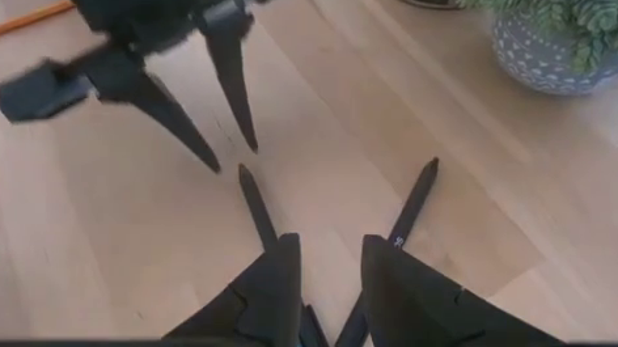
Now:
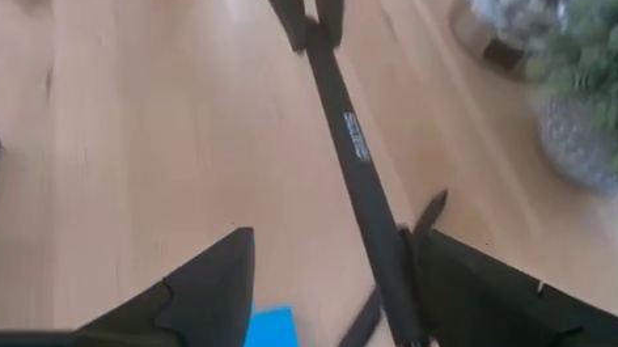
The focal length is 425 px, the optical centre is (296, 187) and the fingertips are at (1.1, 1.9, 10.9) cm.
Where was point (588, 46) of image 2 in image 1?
out of view
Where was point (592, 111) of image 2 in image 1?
[538, 19]
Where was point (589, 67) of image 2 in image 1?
out of view
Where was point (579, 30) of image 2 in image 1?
out of view
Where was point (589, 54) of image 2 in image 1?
out of view
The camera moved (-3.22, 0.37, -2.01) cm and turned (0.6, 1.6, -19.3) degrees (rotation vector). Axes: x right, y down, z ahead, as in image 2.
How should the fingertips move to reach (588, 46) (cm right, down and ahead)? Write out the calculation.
Same point in image 1: out of view, so can't triangulate
Depth ≈ 26.3 cm
Right of the camera ≈ 18.3 cm
Down from the camera ≈ -8.8 cm
From the fingertips = (right, down, depth) - fingertips = (18.3, -8.8, 26.3) - (1.1, 1.9, 10.9) = (17.2, -10.7, 15.4) cm
Between the fingers? no
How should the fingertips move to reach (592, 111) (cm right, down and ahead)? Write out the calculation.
Same point in image 1: (538, 19)
Lens distortion: small
Corrected for the turn = (538, 19) rotated by (-0.6, -1.6, 19.3) degrees = (562, 112)
Shift in x = 562 - 592 = -30 px
Pixels from centre = 562 - 296 = 266 px
Depth = (focal length * move right - pixels from centre * move ahead) / shift = (425 * (-3.22) - 266 * (-2.01)) / (-30) = (-1368.5 - (-534.66)) / (-30) = -833.84 / (-30) = 27.8 cm
Right of the camera ≈ 19.6 cm
Down from the camera ≈ -5.0 cm
From the fingertips = (right, down, depth) - fingertips = (19.6, -5.0, 27.8) - (1.1, 1.9, 10.9) = (18.5, -6.9, 16.9) cm
Between the fingers? no
